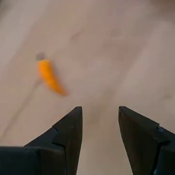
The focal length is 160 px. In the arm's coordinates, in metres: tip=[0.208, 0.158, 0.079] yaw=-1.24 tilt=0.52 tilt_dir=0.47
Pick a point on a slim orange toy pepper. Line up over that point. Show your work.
Slim orange toy pepper: at (50, 77)
Spot straight below the gripper: (100, 115)
Error right in the image ≈ -0.062 m
Error up in the image ≈ 0.049 m
Image right, in the arm's axes = (cos(yaw), sin(yaw)) = (cos(-1.24), sin(-1.24)) = (0.325, -0.946)
Image up, in the arm's axes = (-sin(yaw), cos(yaw)) = (0.946, 0.325)
Move = error right · image right + error up · image up = -0.062 · (0.325, -0.946) + 0.049 · (0.946, 0.325) = (0.026, 0.075) m
Target = tip + move = (0.208, 0.158) + (0.026, 0.075) = (0.234, 0.233) m
Length of the move = √(0.026² + 0.075²) = 0.079 m
Lined up already (within 0.02 m)? 0.079 ≥ 0.02, so no
